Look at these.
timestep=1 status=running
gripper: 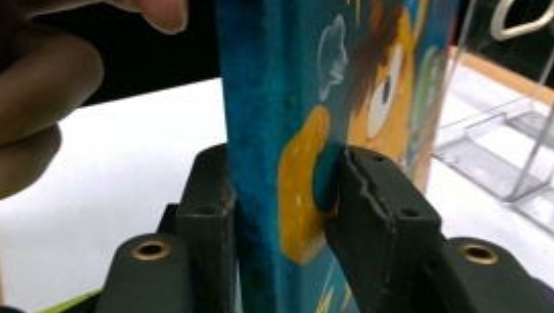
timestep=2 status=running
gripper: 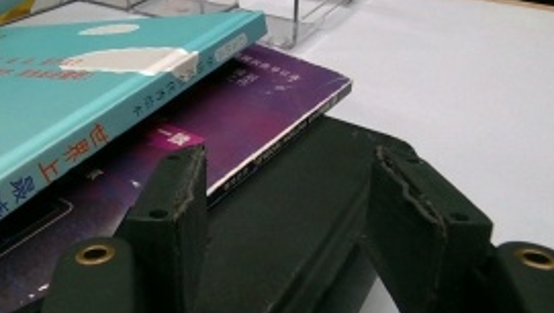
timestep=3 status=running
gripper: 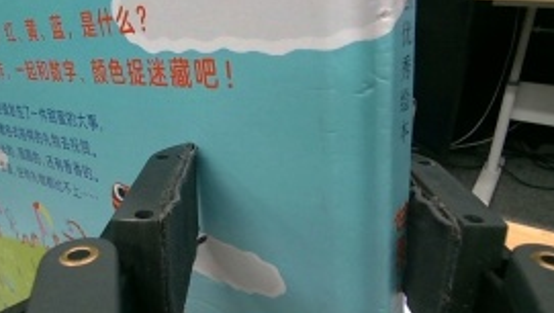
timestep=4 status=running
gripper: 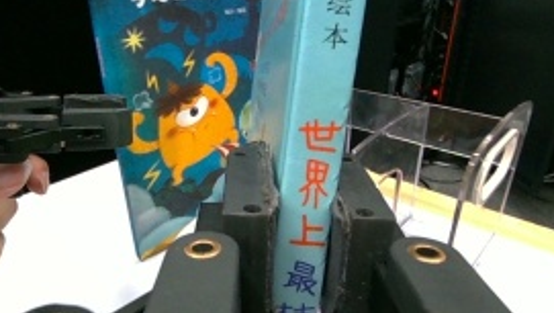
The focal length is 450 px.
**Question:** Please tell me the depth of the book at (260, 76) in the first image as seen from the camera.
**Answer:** 6.8 centimeters

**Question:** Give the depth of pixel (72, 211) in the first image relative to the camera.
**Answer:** 30.9 centimeters

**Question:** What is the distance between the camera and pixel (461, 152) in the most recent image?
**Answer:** 39.5 centimeters

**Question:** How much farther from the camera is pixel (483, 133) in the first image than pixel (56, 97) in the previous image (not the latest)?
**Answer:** 24.6 centimeters

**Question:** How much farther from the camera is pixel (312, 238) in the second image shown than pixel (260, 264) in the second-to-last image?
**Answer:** 3.1 centimeters

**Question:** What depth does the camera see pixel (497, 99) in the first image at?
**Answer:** 41.3 centimeters

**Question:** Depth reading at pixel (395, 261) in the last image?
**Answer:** 7.2 centimeters

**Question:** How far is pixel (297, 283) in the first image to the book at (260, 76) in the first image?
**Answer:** 4.3 centimeters

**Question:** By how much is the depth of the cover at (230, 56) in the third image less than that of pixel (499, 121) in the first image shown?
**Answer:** 33.1 centimeters

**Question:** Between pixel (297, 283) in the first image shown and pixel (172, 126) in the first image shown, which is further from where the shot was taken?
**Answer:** pixel (172, 126) in the first image shown

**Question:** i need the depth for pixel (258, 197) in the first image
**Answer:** 7.8 centimeters

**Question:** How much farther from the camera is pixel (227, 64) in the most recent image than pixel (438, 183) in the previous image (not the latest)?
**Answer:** 29.5 centimeters

